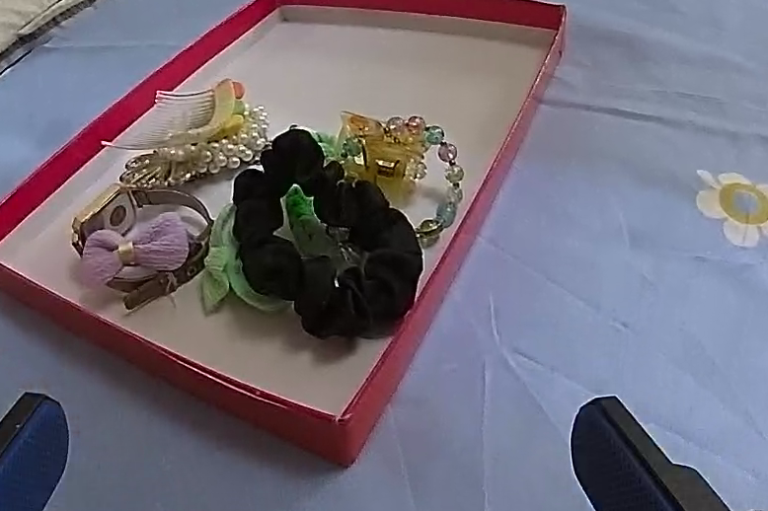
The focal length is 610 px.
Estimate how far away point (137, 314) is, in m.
0.240
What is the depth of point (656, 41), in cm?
31.4
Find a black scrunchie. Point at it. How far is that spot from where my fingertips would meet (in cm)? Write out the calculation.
Where the fingertips would meet: pixel (320, 391), depth ≈ 12.9 cm
Black scrunchie: pixel (370, 296), depth ≈ 20.2 cm
Ahead = object depth - fingertip depth = 20.2 - 12.9 = 7.3 cm
Right of the fingertips ≈ 1.7 cm
Down from the fingertips ≈ -1.2 cm
Distance = sqrt(ahead^2 + right^2 + down^2) = sqrt(7.3^2 + 1.7^2 + (-1.2)^2) = 7.6 cm
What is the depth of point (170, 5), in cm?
51.0
